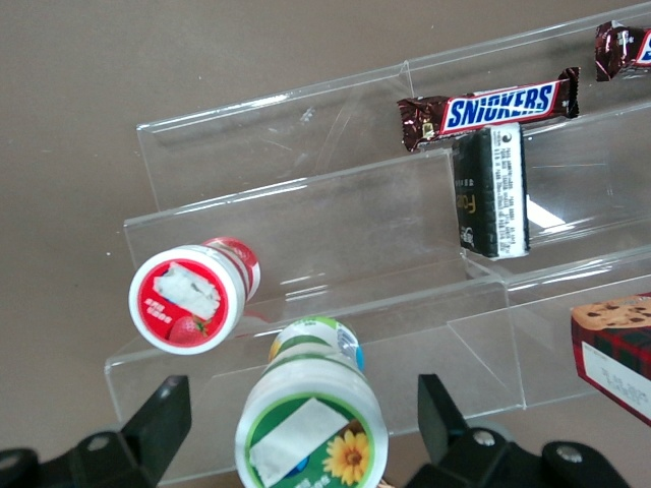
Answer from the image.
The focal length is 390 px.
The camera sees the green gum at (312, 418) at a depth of 13 centimetres.
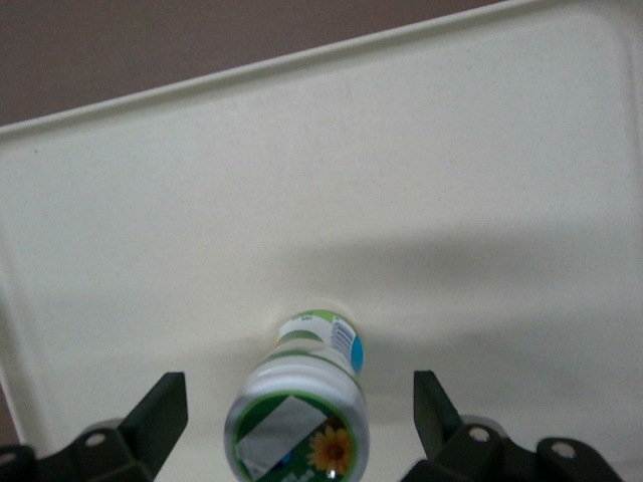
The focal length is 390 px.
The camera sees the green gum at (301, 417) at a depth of 13 centimetres.
